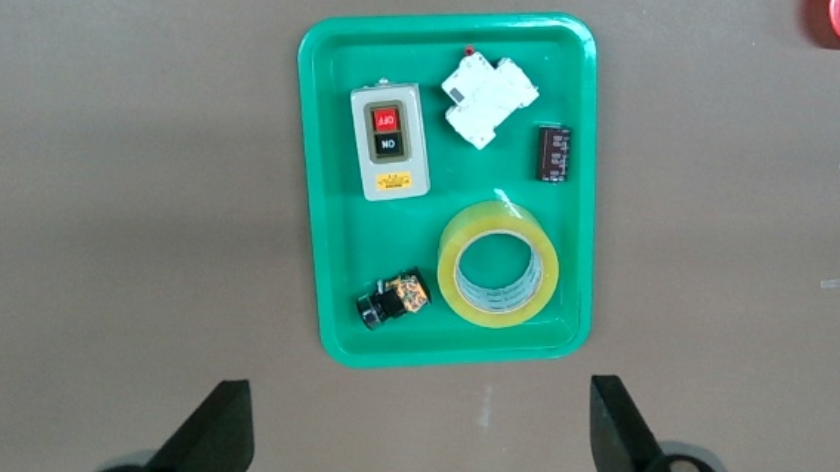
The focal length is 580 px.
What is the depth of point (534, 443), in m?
0.616
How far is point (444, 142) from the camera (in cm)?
54.3
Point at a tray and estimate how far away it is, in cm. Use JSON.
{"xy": [444, 22], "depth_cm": 50.2}
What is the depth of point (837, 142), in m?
0.560
